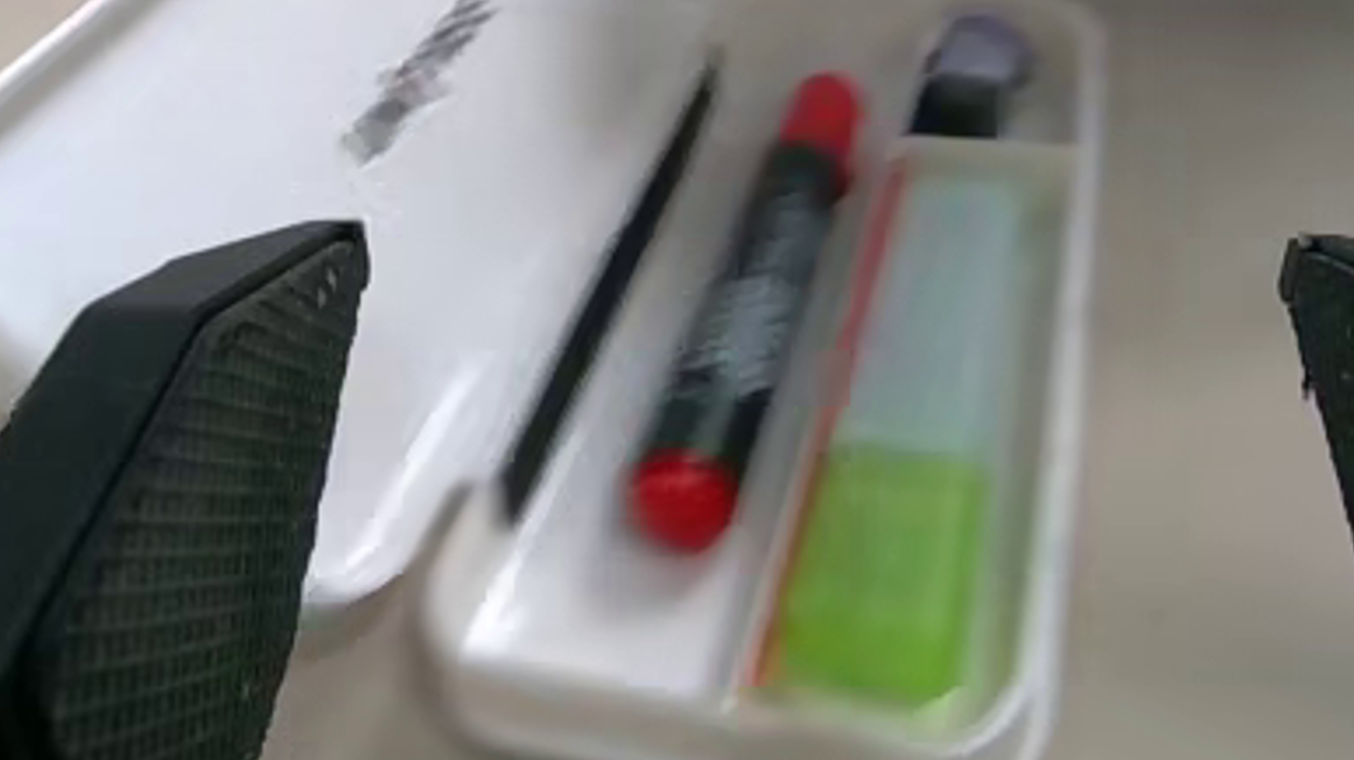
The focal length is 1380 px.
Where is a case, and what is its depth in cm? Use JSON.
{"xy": [432, 26], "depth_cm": 25.4}
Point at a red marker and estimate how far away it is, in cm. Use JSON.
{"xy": [687, 481], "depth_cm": 21.8}
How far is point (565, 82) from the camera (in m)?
0.275
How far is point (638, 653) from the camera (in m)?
0.202
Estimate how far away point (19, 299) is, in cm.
17.5
